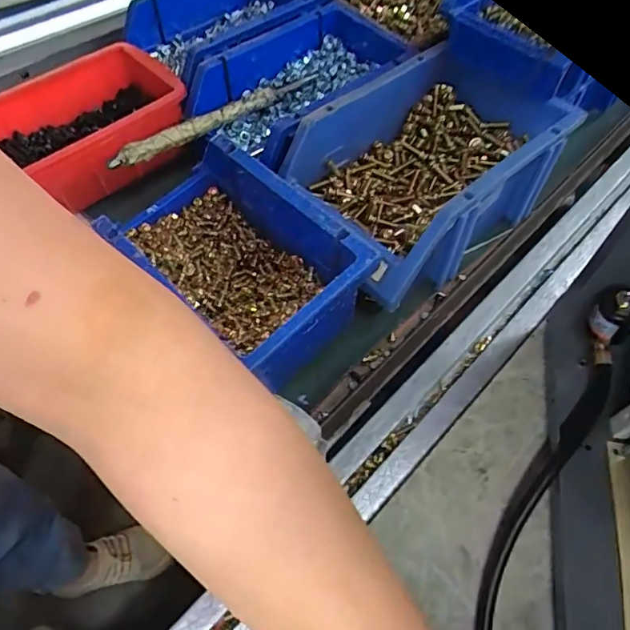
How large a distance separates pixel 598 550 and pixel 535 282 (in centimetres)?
19.0

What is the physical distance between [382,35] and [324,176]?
0.134 meters

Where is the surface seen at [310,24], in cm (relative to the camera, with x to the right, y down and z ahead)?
(-0.3, -24.1, 41.7)

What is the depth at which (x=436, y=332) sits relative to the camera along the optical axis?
35.4cm

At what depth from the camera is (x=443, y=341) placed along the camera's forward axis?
355 millimetres

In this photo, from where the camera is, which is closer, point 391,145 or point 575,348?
point 575,348

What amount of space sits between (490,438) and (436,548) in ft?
0.248

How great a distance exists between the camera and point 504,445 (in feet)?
1.033

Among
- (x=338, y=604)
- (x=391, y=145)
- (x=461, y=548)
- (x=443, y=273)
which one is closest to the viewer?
(x=338, y=604)

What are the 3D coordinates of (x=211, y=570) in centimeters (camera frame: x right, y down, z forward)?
(-3.7, 9.1, 18.0)

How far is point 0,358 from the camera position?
161 millimetres

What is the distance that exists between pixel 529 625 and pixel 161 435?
230 millimetres

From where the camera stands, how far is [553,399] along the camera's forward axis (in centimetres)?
32.8

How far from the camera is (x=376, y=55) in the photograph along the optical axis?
1.319 feet

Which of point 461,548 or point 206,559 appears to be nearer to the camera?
point 206,559

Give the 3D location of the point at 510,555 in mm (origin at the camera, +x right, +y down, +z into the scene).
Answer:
(110, 136, 284)

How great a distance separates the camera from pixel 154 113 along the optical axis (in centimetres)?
36.1

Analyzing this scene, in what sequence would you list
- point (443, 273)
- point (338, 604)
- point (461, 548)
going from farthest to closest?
point (443, 273) > point (461, 548) > point (338, 604)

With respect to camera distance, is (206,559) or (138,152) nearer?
(206,559)

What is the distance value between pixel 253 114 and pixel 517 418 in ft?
0.975

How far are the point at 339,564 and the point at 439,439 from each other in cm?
15.8

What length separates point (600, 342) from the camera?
0.316 metres

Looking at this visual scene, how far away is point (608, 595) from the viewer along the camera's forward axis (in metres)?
0.270
